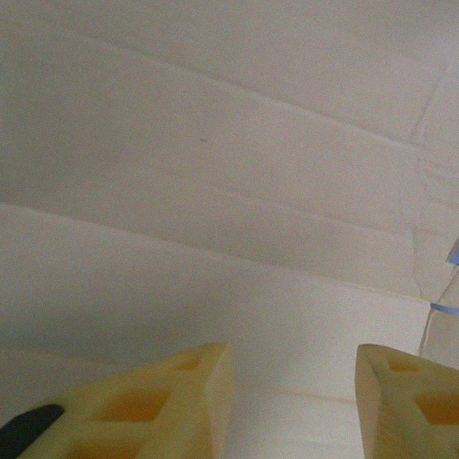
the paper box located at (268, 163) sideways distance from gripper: Left by 0.8 cm.
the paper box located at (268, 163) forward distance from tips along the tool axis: 4.3 cm.
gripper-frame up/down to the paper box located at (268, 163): Up by 3.2 cm.
